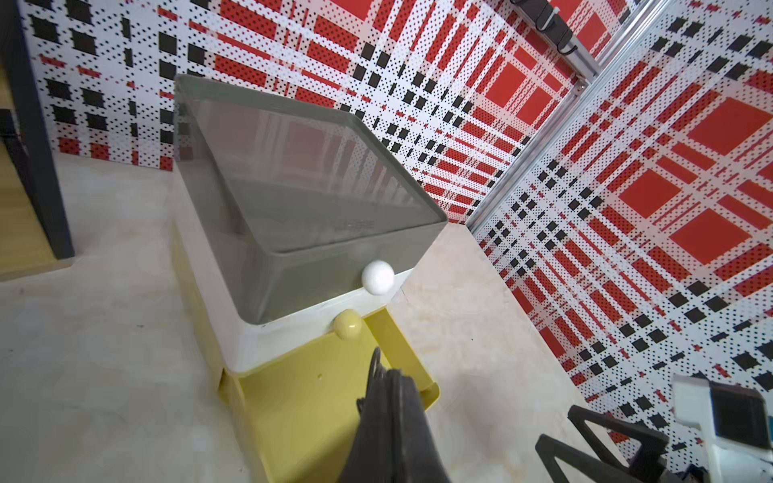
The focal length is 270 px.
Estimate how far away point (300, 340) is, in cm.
25.9
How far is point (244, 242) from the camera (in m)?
0.16
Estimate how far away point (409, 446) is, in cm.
6.4
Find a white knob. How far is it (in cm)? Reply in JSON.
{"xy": [377, 274], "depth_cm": 22.3}
